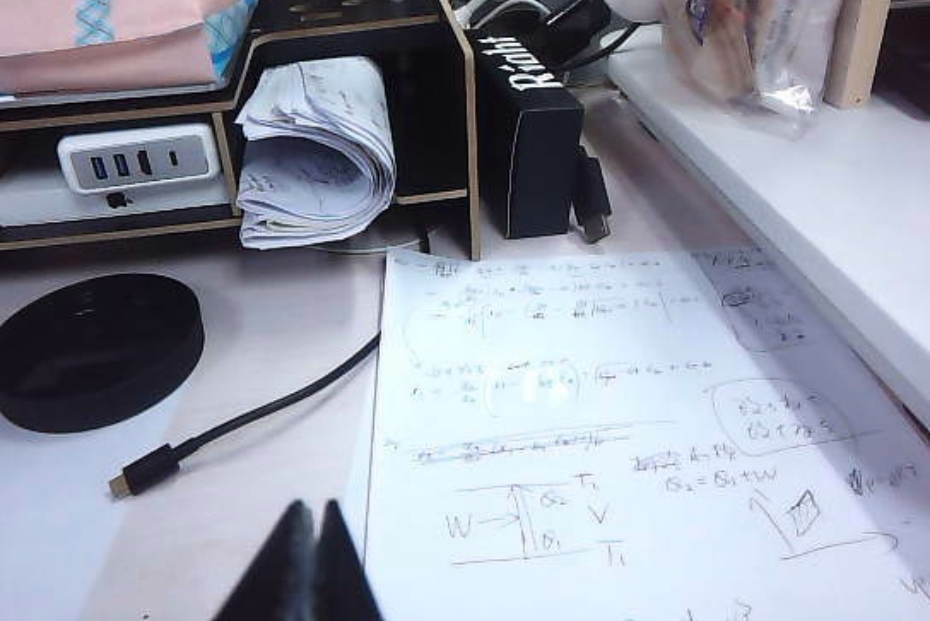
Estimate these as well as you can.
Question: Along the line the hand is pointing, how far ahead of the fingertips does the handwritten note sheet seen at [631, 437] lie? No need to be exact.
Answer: 6 inches

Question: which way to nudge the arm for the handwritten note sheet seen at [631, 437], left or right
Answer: right

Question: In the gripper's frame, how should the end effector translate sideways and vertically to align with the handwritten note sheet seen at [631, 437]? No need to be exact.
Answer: 4 inches to the right, 6 inches down

